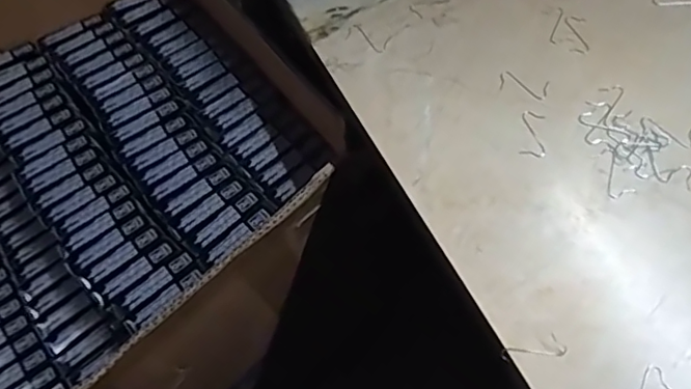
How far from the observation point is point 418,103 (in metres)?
0.41

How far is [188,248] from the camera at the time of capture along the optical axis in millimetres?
509

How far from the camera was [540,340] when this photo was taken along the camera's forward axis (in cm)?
32.3

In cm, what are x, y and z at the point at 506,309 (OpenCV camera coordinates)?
(9.5, 6.7, 33.5)

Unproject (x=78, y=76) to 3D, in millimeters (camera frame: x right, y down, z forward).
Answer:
(-263, -120, 618)

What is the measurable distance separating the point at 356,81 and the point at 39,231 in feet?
1.23

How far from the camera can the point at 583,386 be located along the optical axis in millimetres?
308

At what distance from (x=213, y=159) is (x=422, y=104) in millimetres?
224

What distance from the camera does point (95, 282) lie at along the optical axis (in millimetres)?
514

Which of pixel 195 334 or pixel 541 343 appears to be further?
pixel 195 334

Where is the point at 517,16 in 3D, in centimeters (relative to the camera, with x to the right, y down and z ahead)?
(13.2, -13.7, 43.0)

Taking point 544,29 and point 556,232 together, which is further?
point 544,29

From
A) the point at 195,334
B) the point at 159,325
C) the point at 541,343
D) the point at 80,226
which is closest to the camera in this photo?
the point at 541,343

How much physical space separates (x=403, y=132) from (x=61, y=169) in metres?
0.34

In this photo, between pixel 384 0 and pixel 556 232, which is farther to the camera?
pixel 384 0

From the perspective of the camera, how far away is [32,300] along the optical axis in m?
0.58

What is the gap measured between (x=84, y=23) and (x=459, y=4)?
41.8 centimetres

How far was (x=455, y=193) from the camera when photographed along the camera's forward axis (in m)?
0.37

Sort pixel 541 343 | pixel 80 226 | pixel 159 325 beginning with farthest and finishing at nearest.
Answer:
1. pixel 80 226
2. pixel 159 325
3. pixel 541 343

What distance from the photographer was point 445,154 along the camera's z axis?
1.274ft

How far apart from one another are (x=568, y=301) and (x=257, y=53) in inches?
14.63

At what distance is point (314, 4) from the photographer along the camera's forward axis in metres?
0.47

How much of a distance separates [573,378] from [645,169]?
0.14 metres
